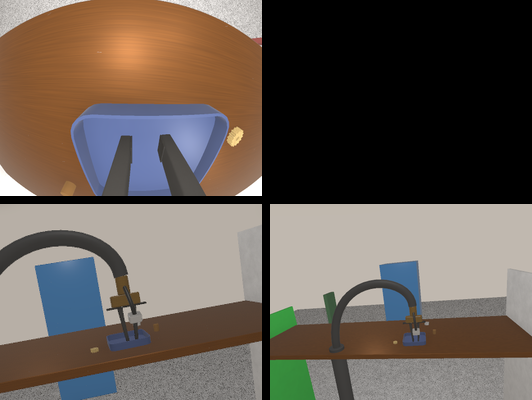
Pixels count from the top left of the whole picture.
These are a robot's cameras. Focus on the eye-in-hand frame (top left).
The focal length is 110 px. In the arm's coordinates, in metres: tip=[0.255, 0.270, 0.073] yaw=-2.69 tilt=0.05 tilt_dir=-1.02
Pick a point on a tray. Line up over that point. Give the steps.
Tray: pixel (145, 134)
Spot straight below the gripper: (144, 135)
Gap right in the picture ≈ 0.001 m
Gap up in the picture ≈ 0.002 m
Picture right, in the arm's axes = (cos(yaw), sin(yaw)) = (cos(-2.69), sin(-2.69)) = (-0.900, -0.436)
Picture up, in the arm's axes = (-sin(yaw), cos(yaw)) = (0.436, -0.900)
Move = gap right · picture right + gap up · picture up = 0.001 · (-0.900, -0.436) + 0.002 · (0.436, -0.900) = (0.000, -0.002) m
New position = tip + move = (0.255, 0.270) + (0.000, -0.002) = (0.255, 0.268) m
Distance to move = √(0.000² + (-0.002)²) = 0.002 m
Lined up before the move (within 0.02 m)? 0.002 < 0.02, so yes
